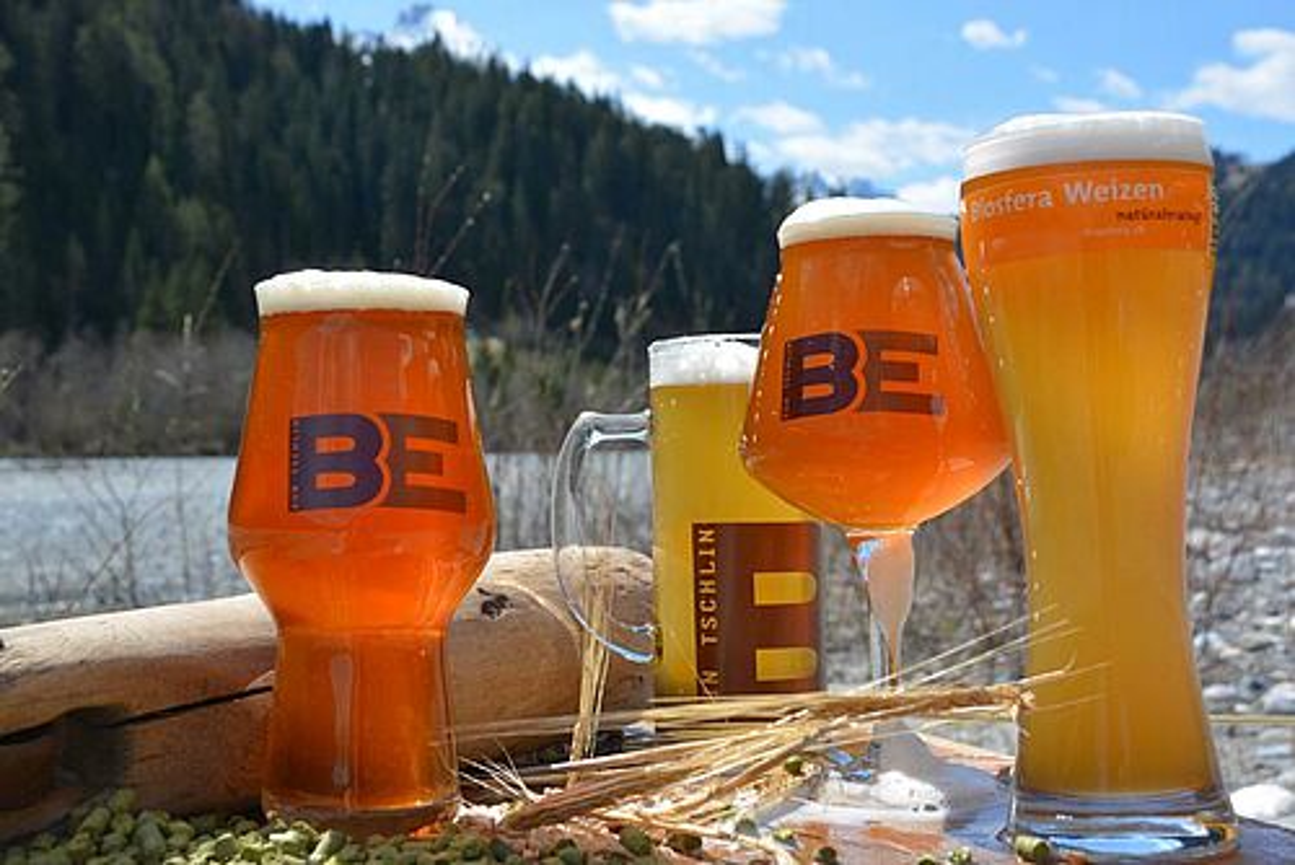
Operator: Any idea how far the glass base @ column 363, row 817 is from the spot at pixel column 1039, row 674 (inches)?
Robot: Somewhere around 8.1 inches.
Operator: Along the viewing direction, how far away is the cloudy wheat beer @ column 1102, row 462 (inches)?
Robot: It's roughly 26.9 inches from the lens.
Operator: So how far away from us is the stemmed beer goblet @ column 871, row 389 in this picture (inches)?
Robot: It's roughly 29.6 inches from the lens.
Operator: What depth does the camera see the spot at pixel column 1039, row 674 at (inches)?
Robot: 27.4 inches.
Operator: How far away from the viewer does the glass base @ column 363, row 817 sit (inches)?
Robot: It's roughly 28.5 inches from the lens.
